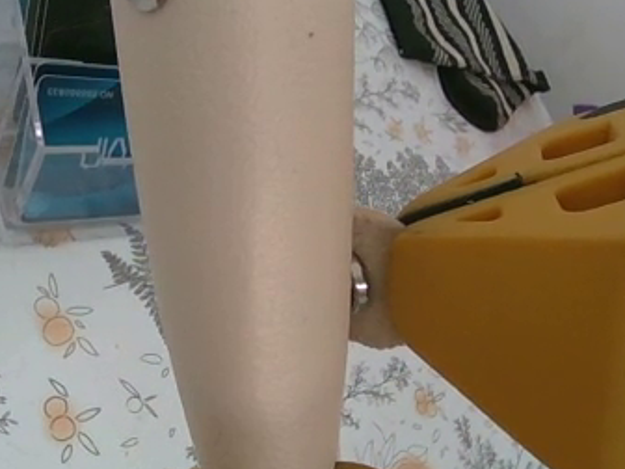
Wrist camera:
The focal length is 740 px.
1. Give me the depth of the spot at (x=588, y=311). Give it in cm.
Its depth is about 7.9 cm.
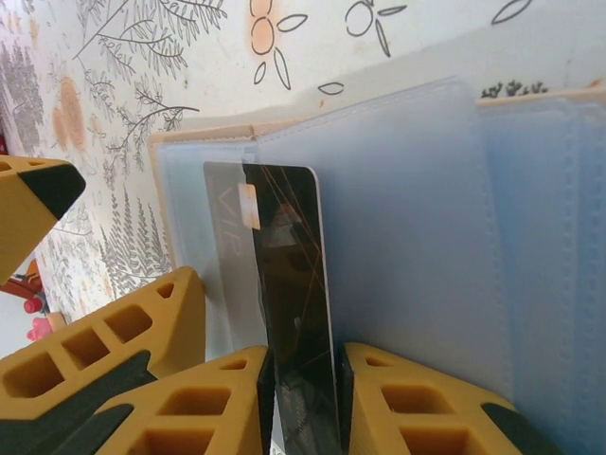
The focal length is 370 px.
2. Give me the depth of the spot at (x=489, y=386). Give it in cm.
Its depth is about 7.4 cm.
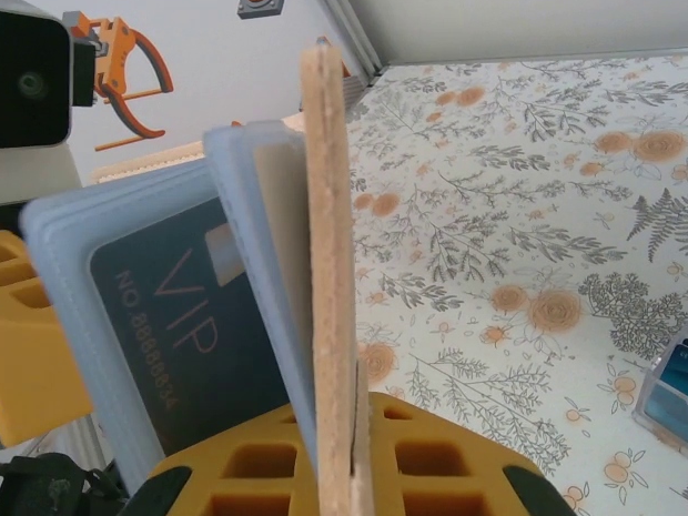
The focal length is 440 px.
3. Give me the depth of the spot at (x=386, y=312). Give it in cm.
Its depth is about 46.6 cm.
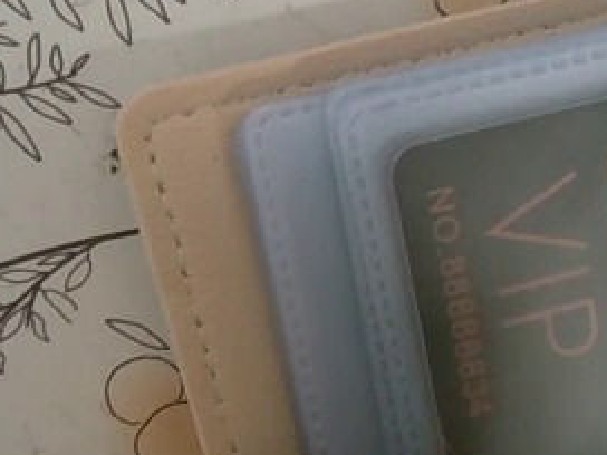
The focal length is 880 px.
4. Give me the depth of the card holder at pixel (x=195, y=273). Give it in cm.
Its depth is about 9.5 cm.
